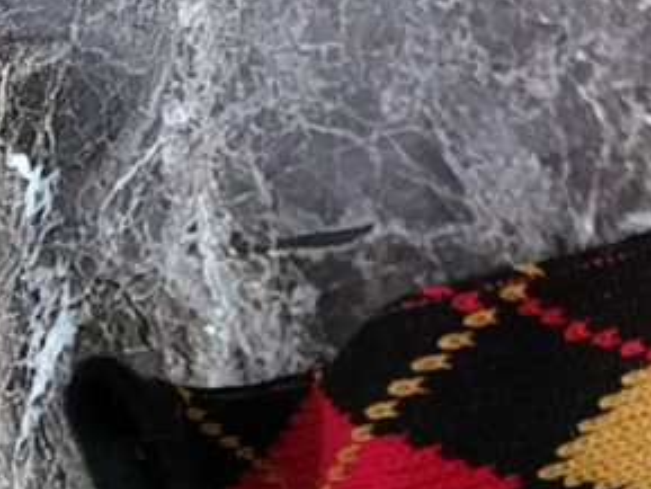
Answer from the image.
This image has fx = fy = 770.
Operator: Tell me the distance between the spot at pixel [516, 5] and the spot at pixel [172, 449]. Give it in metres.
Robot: around 0.078 m
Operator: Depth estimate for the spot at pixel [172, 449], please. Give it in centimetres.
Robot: around 9.7 cm
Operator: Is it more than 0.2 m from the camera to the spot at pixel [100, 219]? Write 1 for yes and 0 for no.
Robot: 0
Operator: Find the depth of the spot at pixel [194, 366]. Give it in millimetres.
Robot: around 119 mm
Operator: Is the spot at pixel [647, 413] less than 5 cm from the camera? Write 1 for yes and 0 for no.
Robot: 0
